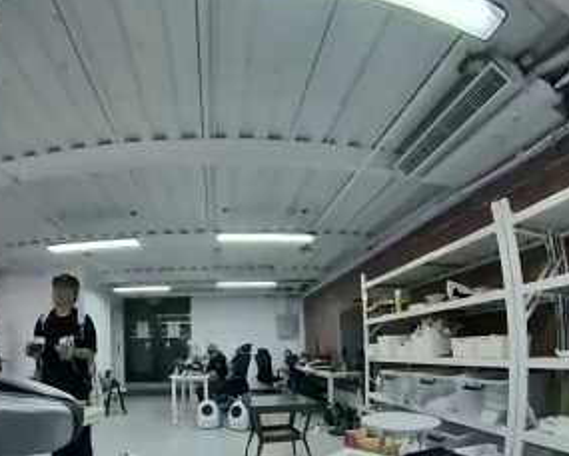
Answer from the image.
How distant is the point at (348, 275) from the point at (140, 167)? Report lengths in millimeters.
4095 mm
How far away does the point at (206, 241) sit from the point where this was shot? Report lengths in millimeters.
4838 mm
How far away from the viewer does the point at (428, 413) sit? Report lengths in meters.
2.112 m
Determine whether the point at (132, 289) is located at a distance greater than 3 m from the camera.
yes
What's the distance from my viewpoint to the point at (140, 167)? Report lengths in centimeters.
258.7 cm
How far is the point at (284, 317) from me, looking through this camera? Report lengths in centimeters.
606.5 cm
